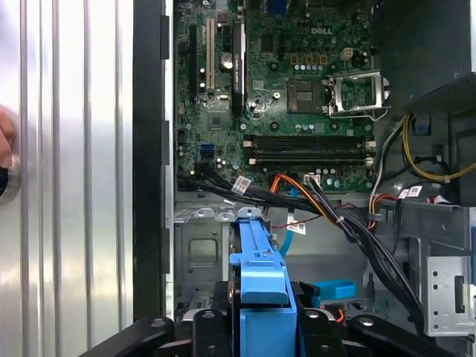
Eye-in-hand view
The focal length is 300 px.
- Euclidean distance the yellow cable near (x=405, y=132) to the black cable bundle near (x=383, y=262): 7 inches.
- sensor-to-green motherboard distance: 14 inches.
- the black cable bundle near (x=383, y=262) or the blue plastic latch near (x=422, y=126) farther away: The blue plastic latch.
